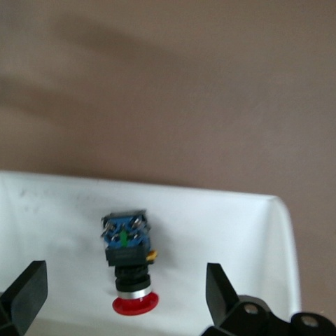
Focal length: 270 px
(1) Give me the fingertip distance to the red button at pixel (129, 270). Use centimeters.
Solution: Distance is 8.4cm.
